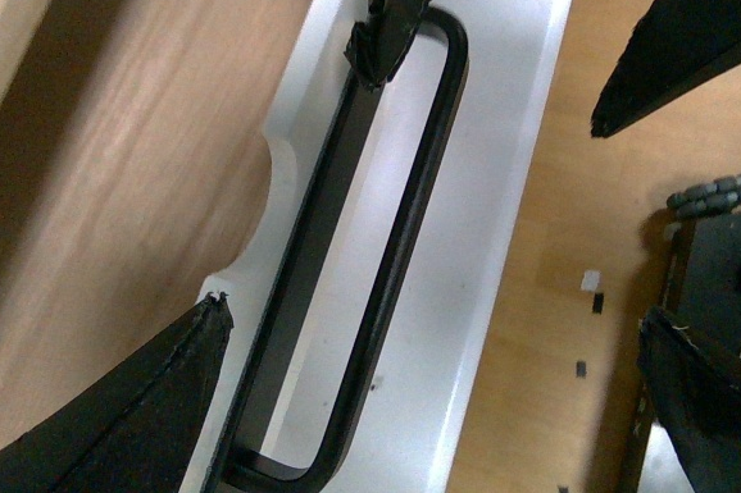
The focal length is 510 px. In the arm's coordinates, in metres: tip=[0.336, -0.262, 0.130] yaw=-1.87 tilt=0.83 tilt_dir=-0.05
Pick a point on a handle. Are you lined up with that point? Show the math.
Handle: at (401, 250)
Where the gripper would land if lowered straight down: (481, 327)
Gap right in the picture ≈ -0.014 m
Gap up in the picture ≈ 0.019 m
Picture right, in the arm's axes = (cos(yaw), sin(yaw)) = (cos(-1.87), sin(-1.87)) = (-0.295, -0.956)
Picture up, in the arm's axes = (-sin(yaw), cos(yaw)) = (0.956, -0.295)
Move = gap right × picture right + gap up × picture up = -0.014 × (-0.295, -0.956) + 0.019 × (0.956, -0.295) = (0.022, 0.008) m
Target = tip + move = (0.336, -0.262) + (0.022, 0.008) = (0.358, -0.254) m
Distance to move = √(0.022² + 0.008²) = 0.023 m
Lined up (within 0.02 m)? 0.023 ≥ 0.02, so no
